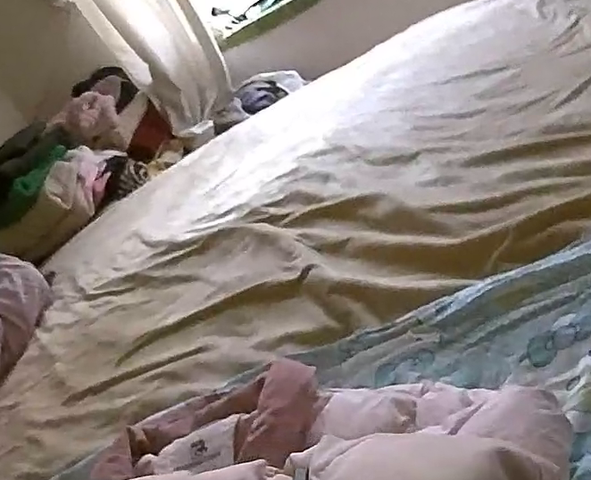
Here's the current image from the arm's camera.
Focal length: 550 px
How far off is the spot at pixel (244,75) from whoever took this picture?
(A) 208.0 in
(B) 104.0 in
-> B
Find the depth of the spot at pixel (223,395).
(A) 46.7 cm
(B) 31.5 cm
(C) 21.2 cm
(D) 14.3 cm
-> A
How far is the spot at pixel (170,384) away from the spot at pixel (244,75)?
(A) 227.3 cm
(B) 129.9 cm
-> A
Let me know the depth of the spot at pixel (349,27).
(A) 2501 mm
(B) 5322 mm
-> A
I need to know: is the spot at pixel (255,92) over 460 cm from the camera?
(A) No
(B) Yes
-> A
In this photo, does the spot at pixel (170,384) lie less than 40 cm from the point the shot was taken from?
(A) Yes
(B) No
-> B
